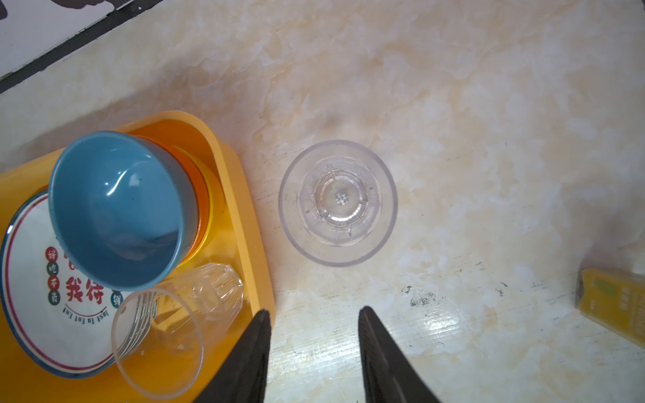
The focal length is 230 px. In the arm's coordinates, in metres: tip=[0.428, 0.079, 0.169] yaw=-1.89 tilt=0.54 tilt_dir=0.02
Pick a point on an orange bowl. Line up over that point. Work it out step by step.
Orange bowl: at (199, 181)
Where the gripper would land: (339, 246)
Offset right in the picture: about -0.113 m
Offset up in the picture: about 0.062 m
Picture right, in the arm's axes = (cos(yaw), sin(yaw)) = (cos(-1.89), sin(-1.89)) = (-0.314, -0.949)
Picture up, in the arm's axes = (-sin(yaw), cos(yaw)) = (0.949, -0.314)
Move = offset right * picture right + offset up * picture up = -0.113 * (-0.314, -0.949) + 0.062 * (0.949, -0.314) = (0.094, 0.088) m
Target = tip + move = (0.428, 0.079) + (0.094, 0.088) = (0.522, 0.167) m
Length of the move = sqrt(0.094^2 + 0.088^2) = 0.129 m
Lined up before the move (within 0.02 m)? 0.129 >= 0.02, so no
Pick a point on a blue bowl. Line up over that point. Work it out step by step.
Blue bowl: at (118, 209)
Where the gripper would land: (339, 246)
Offset right in the picture: about -0.196 m
Offset up in the picture: about 0.039 m
Picture right, in the arm's axes = (cos(yaw), sin(yaw)) = (cos(-1.89), sin(-1.89)) = (-0.314, -0.949)
Picture up, in the arm's axes = (-sin(yaw), cos(yaw)) = (0.949, -0.314)
Move = offset right * picture right + offset up * picture up = -0.196 * (-0.314, -0.949) + 0.039 * (0.949, -0.314) = (0.099, 0.174) m
Target = tip + move = (0.428, 0.079) + (0.099, 0.174) = (0.527, 0.253) m
Length of the move = sqrt(0.099^2 + 0.174^2) = 0.200 m
Lined up before the move (within 0.02 m)? 0.200 >= 0.02, so no
